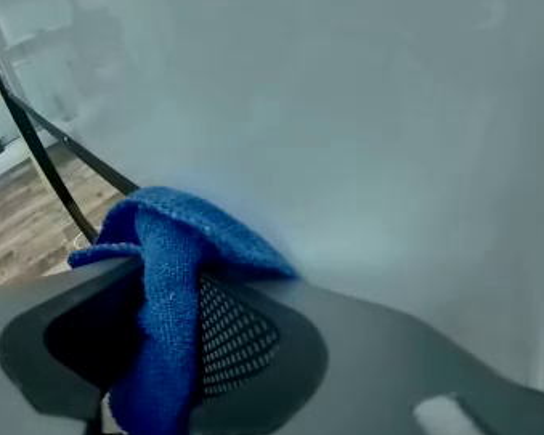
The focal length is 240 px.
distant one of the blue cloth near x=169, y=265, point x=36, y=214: point x=36, y=214
